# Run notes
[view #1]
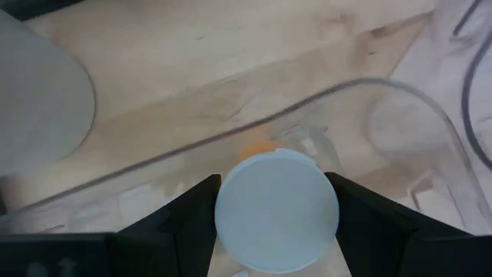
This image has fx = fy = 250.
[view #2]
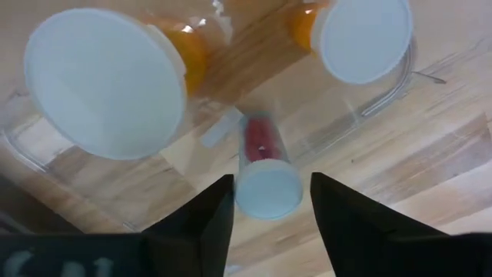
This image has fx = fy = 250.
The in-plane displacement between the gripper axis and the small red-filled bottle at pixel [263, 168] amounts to 0.5 centimetres left and 1.5 centimetres up.
